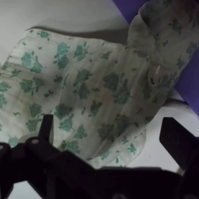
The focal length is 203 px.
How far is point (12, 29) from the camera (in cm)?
22.0
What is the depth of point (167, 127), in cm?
15.2
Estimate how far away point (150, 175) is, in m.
0.09
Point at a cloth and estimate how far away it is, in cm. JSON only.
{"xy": [80, 88], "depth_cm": 17.2}
